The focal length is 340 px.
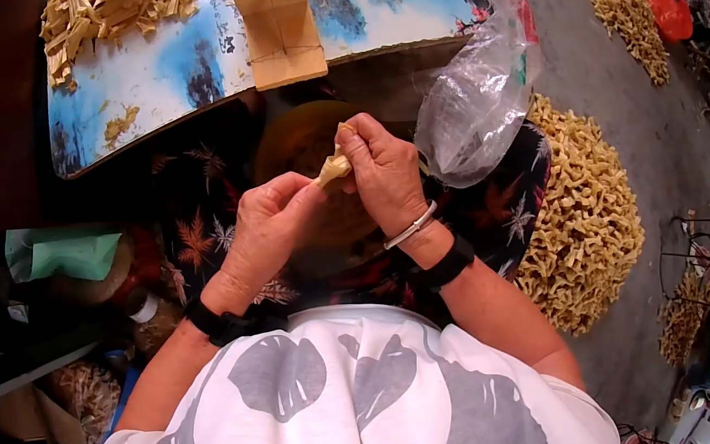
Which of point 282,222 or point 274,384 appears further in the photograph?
point 282,222

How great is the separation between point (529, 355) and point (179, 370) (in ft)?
1.080

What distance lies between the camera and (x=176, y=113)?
0.306 m

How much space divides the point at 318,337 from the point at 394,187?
0.144 metres

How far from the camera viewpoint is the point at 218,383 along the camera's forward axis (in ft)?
0.683

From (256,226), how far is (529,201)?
33.6 cm

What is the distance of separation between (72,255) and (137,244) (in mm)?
205

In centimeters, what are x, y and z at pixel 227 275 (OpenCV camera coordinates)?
(-11.4, 4.8, 28.0)

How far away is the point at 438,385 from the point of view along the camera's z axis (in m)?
0.205

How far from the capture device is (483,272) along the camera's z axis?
0.987 feet

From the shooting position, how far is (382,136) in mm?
301

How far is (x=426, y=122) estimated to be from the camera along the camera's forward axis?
0.366m

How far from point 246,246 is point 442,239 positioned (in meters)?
0.178

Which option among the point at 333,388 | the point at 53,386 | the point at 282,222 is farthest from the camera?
the point at 53,386

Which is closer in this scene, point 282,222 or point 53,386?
point 282,222

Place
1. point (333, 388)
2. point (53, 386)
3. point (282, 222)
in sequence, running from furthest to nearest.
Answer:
point (53, 386), point (282, 222), point (333, 388)

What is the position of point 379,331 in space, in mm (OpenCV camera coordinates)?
(24, 98, 291)

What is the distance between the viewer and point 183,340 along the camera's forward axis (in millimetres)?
261

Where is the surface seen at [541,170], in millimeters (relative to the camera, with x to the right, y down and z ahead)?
(253, -74, 395)

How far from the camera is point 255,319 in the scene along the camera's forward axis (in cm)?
31.3

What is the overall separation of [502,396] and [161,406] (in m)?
0.287

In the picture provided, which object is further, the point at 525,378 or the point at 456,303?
the point at 456,303

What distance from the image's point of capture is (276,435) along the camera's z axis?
0.531ft
